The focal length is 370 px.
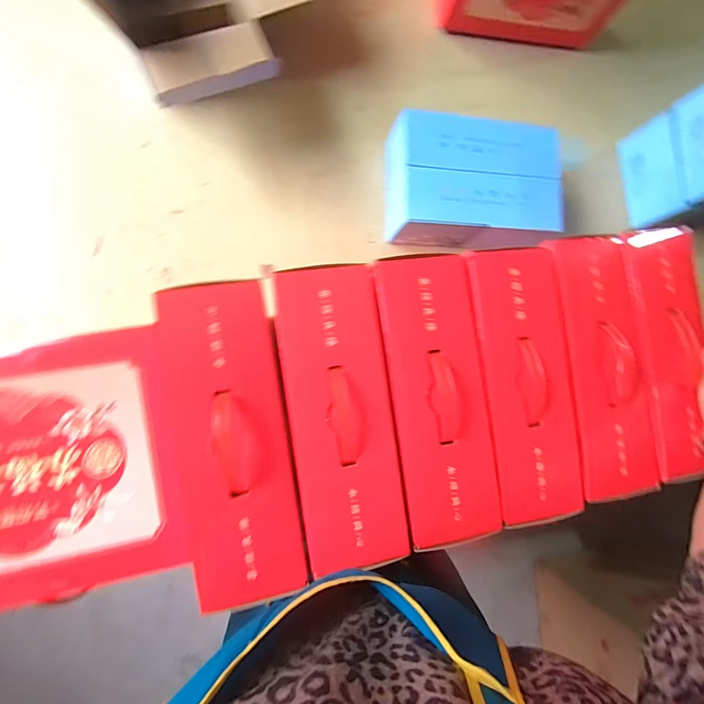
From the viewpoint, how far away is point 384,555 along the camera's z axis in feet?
1.357

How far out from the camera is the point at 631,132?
0.817m

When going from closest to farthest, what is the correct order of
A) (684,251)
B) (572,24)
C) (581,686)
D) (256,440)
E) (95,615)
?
(581,686), (256,440), (684,251), (572,24), (95,615)

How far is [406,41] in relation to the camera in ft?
2.444

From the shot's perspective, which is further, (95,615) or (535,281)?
(95,615)

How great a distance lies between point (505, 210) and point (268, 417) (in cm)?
53.9

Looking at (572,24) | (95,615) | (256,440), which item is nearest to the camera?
(256,440)

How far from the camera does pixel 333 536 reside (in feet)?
1.342

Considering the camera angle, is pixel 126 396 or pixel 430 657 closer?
pixel 430 657

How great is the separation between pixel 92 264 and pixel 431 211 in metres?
0.580

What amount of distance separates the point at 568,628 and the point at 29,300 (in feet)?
6.198

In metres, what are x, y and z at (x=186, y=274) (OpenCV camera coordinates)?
(-0.296, -0.138, 0.672)

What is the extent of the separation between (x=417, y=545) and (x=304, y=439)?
0.587 ft

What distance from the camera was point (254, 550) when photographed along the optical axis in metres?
0.392

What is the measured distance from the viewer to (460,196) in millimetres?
644

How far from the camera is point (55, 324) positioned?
2.008 ft

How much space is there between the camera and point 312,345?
41.5 centimetres

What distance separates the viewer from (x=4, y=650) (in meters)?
1.150

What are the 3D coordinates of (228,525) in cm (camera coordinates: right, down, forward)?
(-12.7, 18.0, 38.7)

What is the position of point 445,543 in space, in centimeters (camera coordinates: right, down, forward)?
(10.9, 22.3, 43.3)

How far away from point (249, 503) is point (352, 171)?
60.8 centimetres

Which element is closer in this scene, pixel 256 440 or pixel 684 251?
pixel 256 440

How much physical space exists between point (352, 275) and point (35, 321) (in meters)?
0.539
